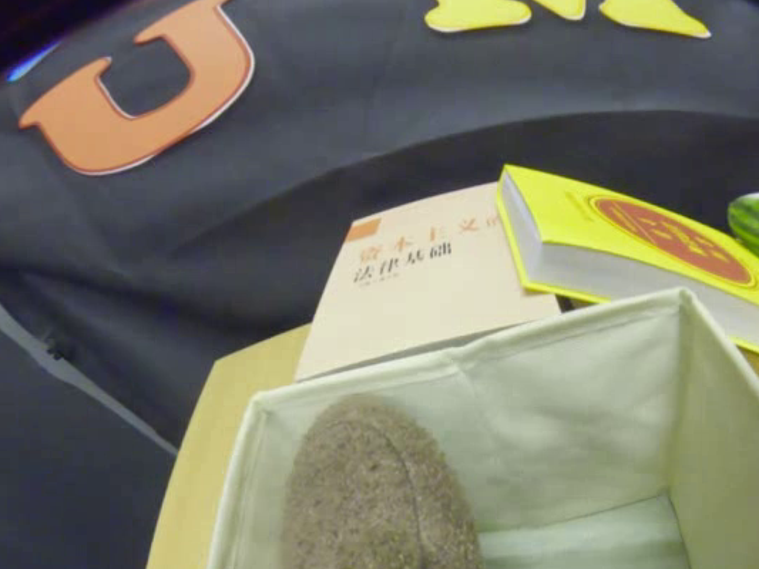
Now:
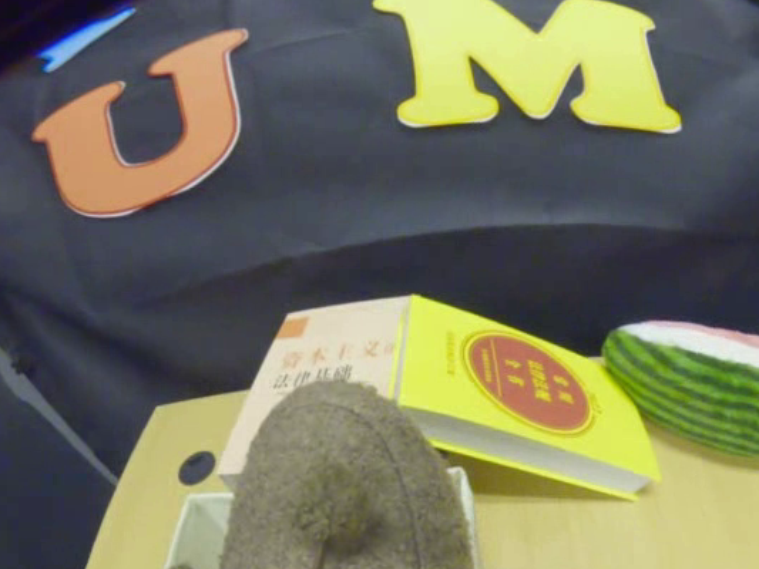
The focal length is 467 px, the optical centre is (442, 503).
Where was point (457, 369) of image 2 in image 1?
[594, 217]
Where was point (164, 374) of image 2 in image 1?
[218, 321]
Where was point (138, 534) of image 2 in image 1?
[208, 494]
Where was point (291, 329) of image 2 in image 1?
[361, 231]
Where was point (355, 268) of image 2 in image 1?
[421, 168]
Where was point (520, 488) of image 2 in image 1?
hidden
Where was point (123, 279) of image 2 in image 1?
[153, 227]
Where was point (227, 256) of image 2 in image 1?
[269, 179]
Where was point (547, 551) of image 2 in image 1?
hidden
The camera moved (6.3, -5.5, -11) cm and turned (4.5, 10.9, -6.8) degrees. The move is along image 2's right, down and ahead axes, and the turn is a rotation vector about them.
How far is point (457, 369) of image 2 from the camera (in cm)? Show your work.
Match in image 1: (594, 217)
Lens distortion: too large to triangulate
Estimated depth ≈ 38.2 cm
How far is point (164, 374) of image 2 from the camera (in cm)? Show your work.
Match in image 1: (218, 321)
Lens distortion: too large to triangulate
Estimated depth ≈ 64.6 cm
